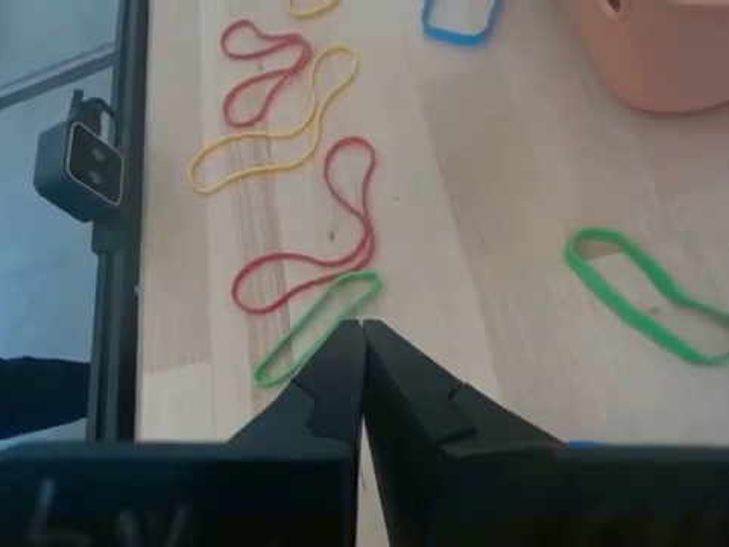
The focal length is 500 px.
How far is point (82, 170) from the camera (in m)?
0.287
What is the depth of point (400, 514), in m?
0.080
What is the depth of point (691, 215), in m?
0.218
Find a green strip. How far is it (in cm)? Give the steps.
Pixel: (634, 316)
Edges: (635, 327), (671, 278)
Size in pixels = √((671 - 635)² + (327 - 278)²) = 61 px
Real size ≈ 2.7 cm
Distance from the camera = focal length × real size / size in pixels = 500 × 2.7 / 61 = 22.1 cm
